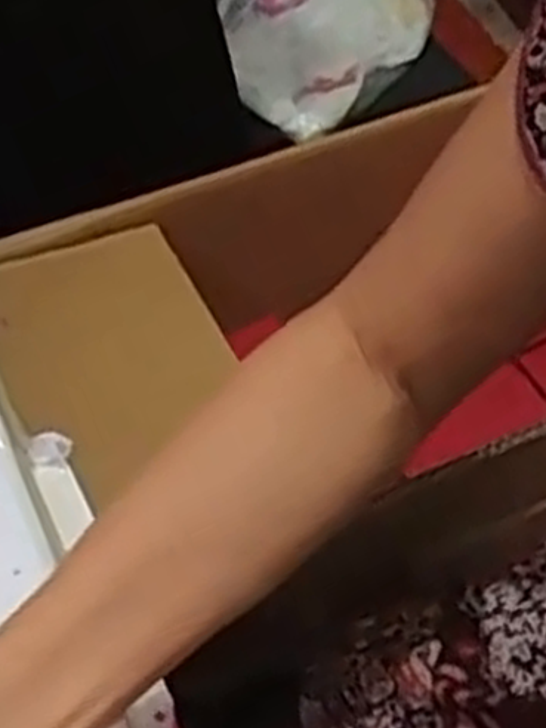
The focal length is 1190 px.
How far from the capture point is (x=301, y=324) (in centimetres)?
43.5

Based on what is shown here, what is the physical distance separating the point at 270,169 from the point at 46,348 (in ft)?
0.736

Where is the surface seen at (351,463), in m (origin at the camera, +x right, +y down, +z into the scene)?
(0.028, 0.035, 0.419)

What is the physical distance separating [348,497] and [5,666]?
12.7 centimetres

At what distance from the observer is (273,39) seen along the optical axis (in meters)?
1.217

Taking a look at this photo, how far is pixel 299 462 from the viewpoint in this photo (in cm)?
41.5

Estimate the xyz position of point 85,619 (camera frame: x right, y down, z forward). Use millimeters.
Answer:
(-59, 80, 381)

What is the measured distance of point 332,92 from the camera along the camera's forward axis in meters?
1.195

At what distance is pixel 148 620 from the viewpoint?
388mm

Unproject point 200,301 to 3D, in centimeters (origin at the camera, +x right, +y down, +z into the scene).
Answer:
(-5.7, -5.0, 95.5)

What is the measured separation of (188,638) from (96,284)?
56.1 centimetres

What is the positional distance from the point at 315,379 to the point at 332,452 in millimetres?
26

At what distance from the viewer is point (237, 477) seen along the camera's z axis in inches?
16.18

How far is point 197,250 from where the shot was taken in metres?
0.956

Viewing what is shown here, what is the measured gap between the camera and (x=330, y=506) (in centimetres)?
41.7

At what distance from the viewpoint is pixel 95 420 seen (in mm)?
945
